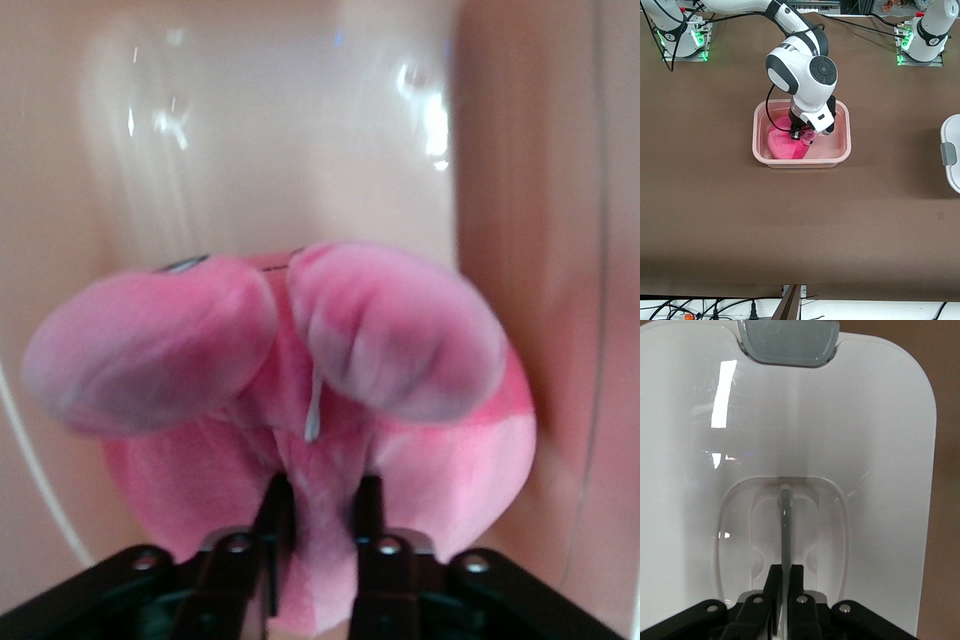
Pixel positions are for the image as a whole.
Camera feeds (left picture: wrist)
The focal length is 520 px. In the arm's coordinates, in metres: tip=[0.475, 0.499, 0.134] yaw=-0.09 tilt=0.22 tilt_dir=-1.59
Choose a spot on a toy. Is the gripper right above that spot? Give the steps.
Toy: at (321, 415)
Going straight down, the gripper lands at: (329, 509)
Error right in the image ~ -0.001 m
Error up in the image ~ 0.032 m
Image right, in the arm's axes = (cos(yaw), sin(yaw)) = (cos(-0.09), sin(-0.09)) = (0.996, -0.090)
Image up, in the arm's axes = (-sin(yaw), cos(yaw)) = (0.090, 0.996)
Move = error right * image right + error up * image up = -0.001 * (0.996, -0.090) + 0.032 * (0.090, 0.996) = (0.002, 0.032) m
Goal = tip + move = (0.475, 0.499) + (0.002, 0.032) = (0.477, 0.531) m
Length of the move = sqrt(0.002**2 + 0.032**2) = 0.032 m
Lined up (within 0.02 m)? 0.032 >= 0.02, so no
